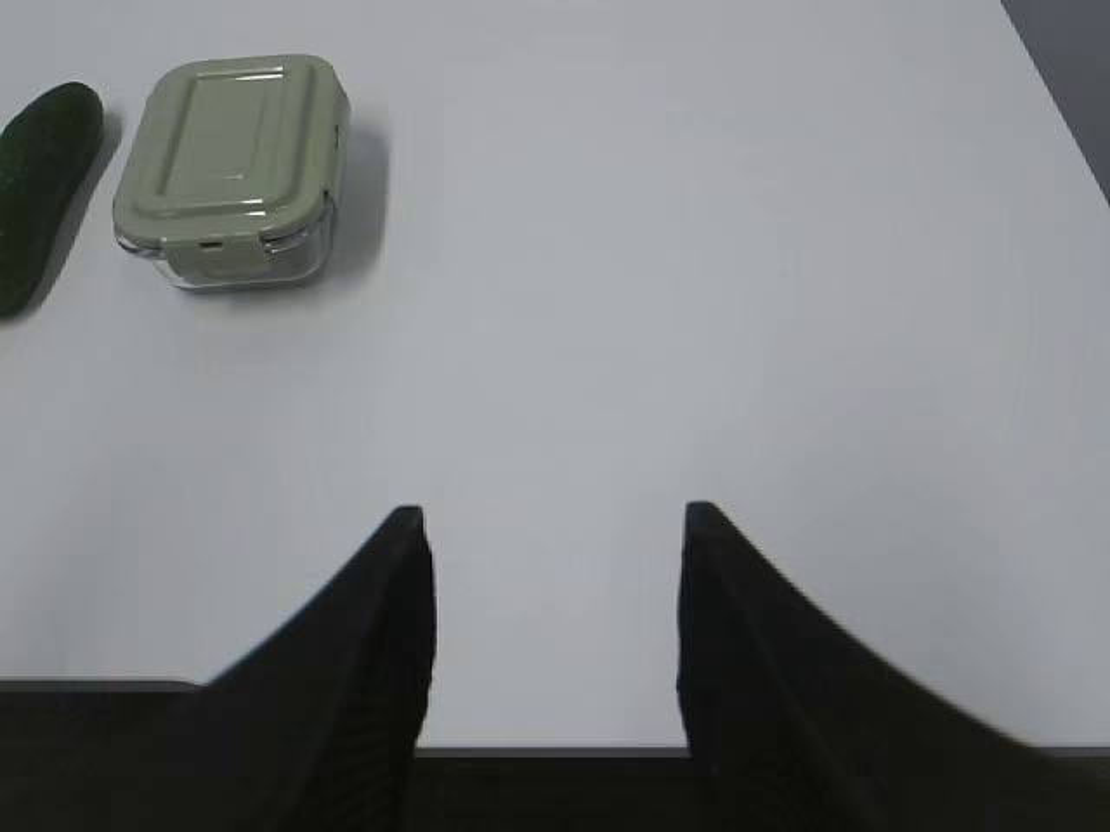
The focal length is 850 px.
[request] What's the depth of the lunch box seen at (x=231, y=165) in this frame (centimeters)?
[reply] ~41.7 centimeters
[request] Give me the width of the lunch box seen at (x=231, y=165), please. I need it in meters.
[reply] ~0.103 meters
